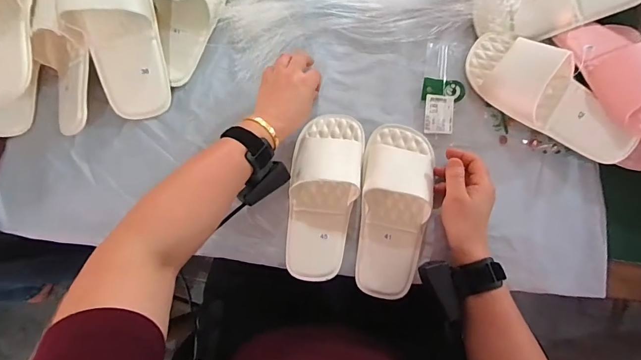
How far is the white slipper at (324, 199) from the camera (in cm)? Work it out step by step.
Edge pixels: (334, 115), (315, 282)
Physical span across the view ≈ 23.4 cm
Span in pixels = √((334 - 315)² + (282 - 115)²) = 168 px
Focal length ≈ 370 px
Depth = focal length × physical span / span in pixels = 370 × 23.4 / 168 = 51.5 cm
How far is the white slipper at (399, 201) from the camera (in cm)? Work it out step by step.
Edge pixels: (402, 125), (389, 299)
Physical span across the view ≈ 23.6 cm
Span in pixels = √((402 - 389)² + (299 - 125)²) = 174 px
Depth = focal length × physical span / span in pixels = 370 × 23.6 / 174 = 50.2 cm
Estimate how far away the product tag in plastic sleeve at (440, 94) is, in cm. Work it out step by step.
Edge pixels: (443, 42), (443, 135)
Physical span across the view ≈ 13.9 cm
Span in pixels = 135 - 42 = 93 px
Depth = focal length × physical span / span in pixels = 370 × 13.9 / 93 = 55.3 cm
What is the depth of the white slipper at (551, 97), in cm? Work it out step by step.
Edge pixels: (468, 51), (639, 140)
Physical span across the view ≈ 26.8 cm
Span in pixels = √((639 - 468)² + (140 - 51)²) = 193 px
Depth = focal length × physical span / span in pixels = 370 × 26.8 / 193 = 51.4 cm
